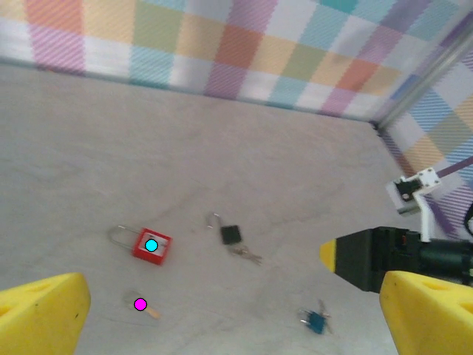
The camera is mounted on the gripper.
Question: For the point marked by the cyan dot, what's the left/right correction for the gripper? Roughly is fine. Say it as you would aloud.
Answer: four inches to the left

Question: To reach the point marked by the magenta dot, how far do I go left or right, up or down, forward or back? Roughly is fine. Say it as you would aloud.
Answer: five inches to the left, nine inches down, eight inches forward

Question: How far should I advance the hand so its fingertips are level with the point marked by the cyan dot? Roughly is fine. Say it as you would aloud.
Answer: ten inches

